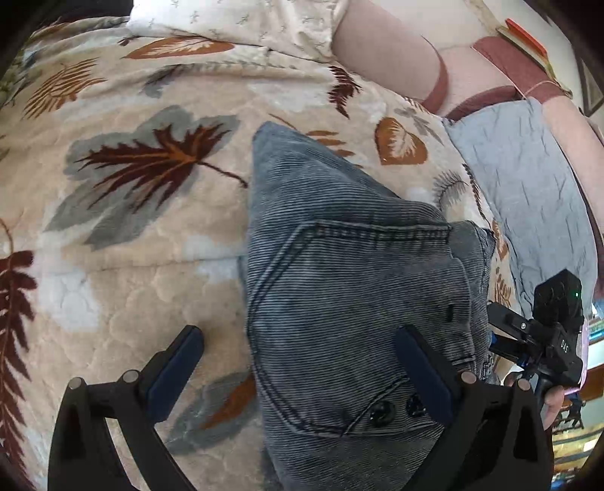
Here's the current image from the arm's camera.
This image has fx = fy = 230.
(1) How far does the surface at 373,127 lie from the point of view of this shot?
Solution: 11 in
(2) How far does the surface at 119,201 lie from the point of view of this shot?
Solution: 4 in
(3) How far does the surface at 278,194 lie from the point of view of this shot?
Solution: 4 in
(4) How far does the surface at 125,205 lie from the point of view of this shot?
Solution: 4 in
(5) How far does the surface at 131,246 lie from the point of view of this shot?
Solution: 4 in
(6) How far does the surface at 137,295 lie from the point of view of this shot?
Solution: 4 in
